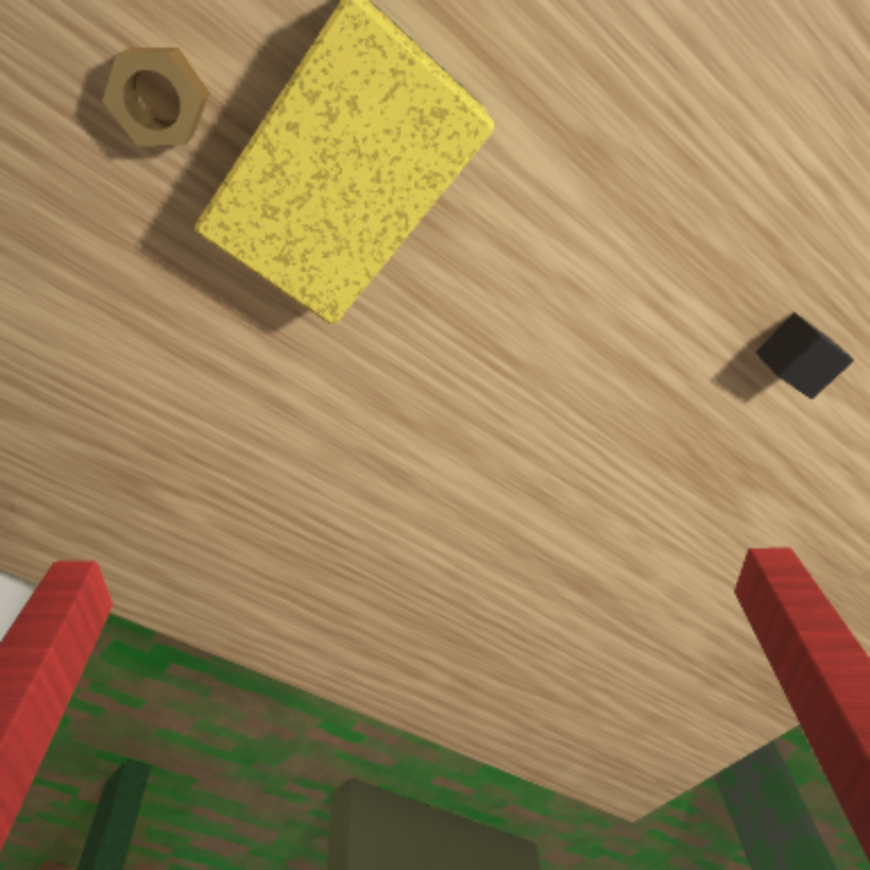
1. How far must I push the gripper forward so the fingertips line up with the sponge near (345, 161)?
20 centimeters
2. the nut or the block near (803, 356) closer to fingers
the nut
3. Is the spot at (594, 463) less than 20 centimeters from where the fingers end? Reply YES or NO.
NO
4. Does the hand's line of travel pass the sponge near (345, 161) at a distance of 2 centimeters or less? Reply YES or NO.
NO
